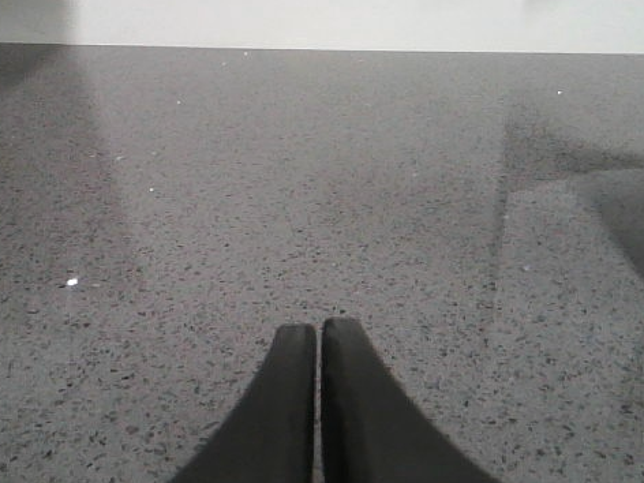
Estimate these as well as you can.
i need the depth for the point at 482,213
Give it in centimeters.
35.1
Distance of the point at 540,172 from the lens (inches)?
15.5
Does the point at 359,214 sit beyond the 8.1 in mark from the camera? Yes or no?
Yes
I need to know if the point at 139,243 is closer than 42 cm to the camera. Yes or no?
Yes
